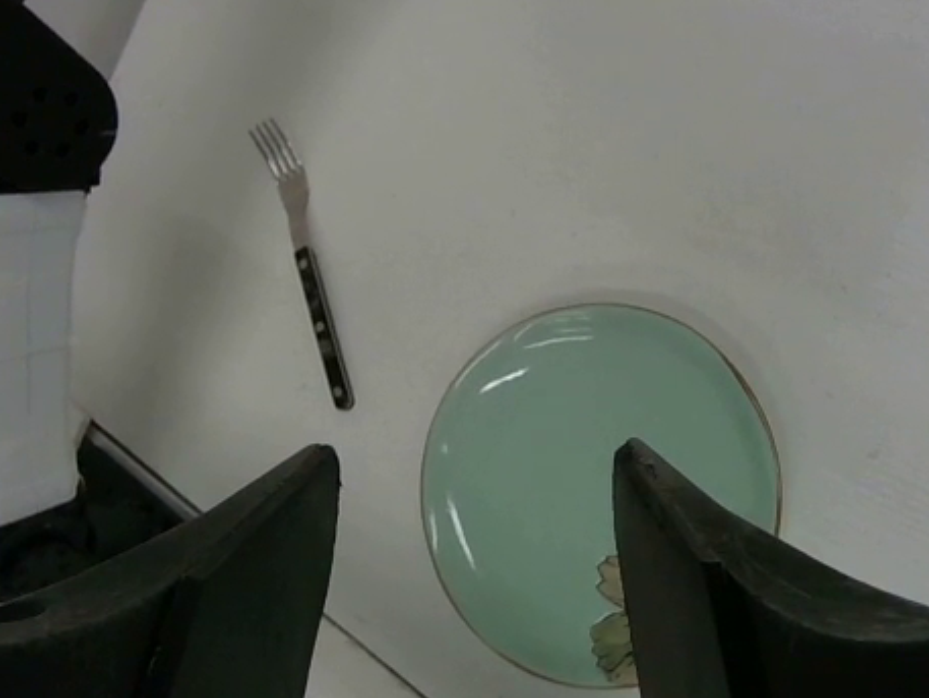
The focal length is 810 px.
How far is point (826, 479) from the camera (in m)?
0.386
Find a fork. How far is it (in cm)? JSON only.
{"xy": [283, 163], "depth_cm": 57.0}
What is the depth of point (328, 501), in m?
0.140
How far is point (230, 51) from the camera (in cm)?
61.2
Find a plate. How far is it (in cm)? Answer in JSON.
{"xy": [531, 424], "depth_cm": 45.5}
